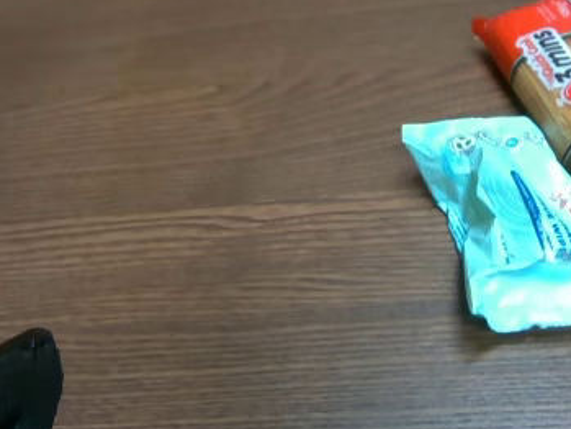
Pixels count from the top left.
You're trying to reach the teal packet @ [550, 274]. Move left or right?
Right.
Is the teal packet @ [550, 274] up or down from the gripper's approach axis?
Down.
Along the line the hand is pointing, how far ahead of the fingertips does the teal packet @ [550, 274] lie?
12.0 centimeters.
